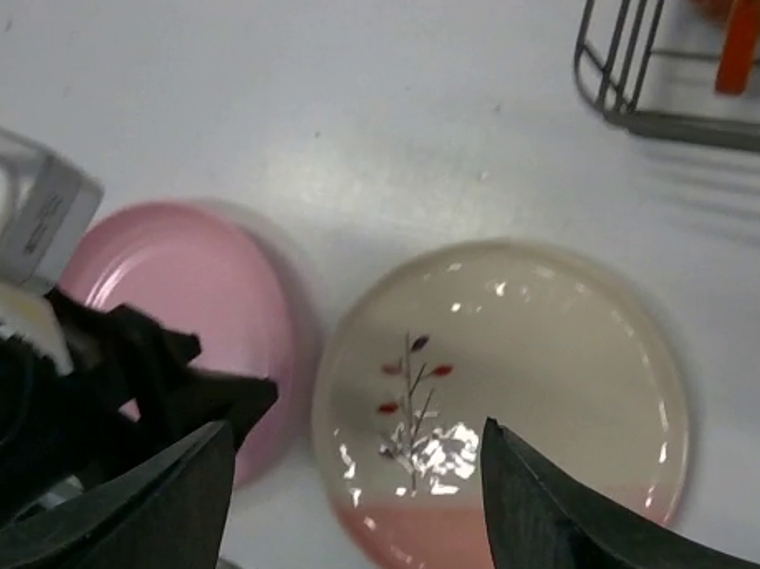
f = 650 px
Give a pixel on the cream plate, and its distance along the optical axis in cm. 529,381, 36 cm
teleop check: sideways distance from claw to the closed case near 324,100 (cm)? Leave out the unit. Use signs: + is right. not in frame
